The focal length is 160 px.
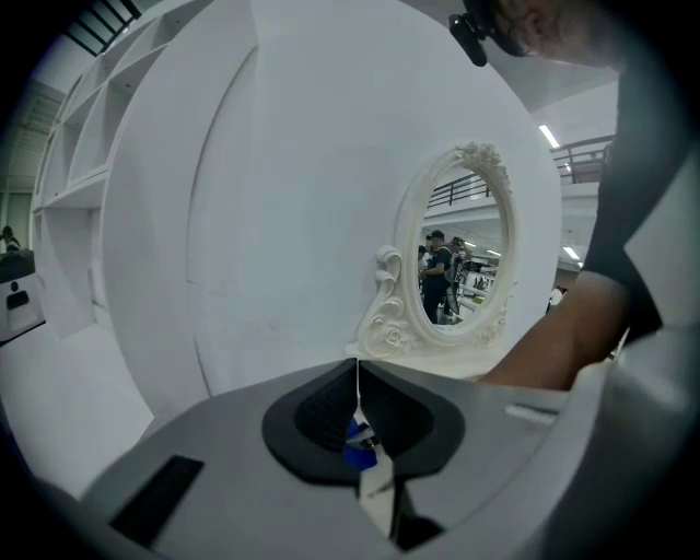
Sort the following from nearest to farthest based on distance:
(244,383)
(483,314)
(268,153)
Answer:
(268,153) < (244,383) < (483,314)

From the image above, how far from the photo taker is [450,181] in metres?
0.429

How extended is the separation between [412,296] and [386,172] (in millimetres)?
348

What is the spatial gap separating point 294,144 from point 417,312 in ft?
1.856

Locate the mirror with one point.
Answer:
[455, 268]

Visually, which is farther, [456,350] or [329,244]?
[456,350]

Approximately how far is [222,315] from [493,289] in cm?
97.5

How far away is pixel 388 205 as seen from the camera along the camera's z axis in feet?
1.357

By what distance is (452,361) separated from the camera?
1.691 ft

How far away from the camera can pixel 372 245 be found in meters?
0.433

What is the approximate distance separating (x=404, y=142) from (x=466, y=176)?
0.251m

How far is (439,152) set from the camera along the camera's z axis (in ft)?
1.228

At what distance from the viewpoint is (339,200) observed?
0.394 m

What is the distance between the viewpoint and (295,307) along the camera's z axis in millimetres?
435

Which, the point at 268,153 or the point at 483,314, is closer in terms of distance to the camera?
the point at 268,153

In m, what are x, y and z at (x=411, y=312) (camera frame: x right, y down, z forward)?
(0.167, 0.093, 0.446)

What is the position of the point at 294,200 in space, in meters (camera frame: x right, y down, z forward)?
(-0.145, -0.197, 0.377)

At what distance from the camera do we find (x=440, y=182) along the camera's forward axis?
397 millimetres
